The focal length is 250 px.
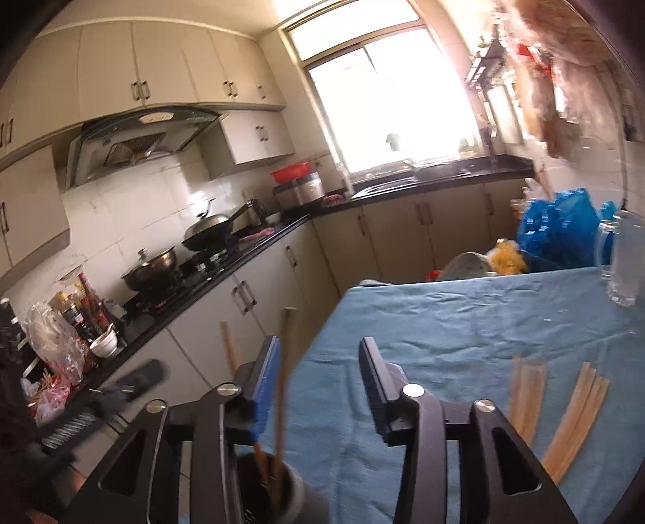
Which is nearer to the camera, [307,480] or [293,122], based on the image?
[307,480]

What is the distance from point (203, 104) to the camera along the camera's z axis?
3.501 ft

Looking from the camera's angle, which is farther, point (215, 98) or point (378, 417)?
point (215, 98)

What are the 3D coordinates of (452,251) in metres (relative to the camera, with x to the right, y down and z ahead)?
(0.785, -0.158, 1.286)

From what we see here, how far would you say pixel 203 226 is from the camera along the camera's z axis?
1.150m

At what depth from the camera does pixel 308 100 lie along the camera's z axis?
5.452ft

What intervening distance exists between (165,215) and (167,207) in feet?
0.182

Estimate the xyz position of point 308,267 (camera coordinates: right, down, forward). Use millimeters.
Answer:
(-58, -71, 1542)

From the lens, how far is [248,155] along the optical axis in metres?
1.495

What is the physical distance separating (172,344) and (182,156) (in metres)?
1.276

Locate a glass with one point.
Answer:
(623, 262)

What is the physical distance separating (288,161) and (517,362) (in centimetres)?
219.8

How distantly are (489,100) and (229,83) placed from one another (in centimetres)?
172.6

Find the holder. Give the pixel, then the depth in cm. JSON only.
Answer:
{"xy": [297, 484], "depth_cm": 13.7}

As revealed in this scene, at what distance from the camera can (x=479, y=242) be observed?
3.856 feet

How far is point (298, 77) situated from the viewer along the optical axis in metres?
1.574

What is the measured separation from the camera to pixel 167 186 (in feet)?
4.140

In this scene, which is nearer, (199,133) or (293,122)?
(199,133)

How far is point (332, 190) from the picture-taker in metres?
1.999
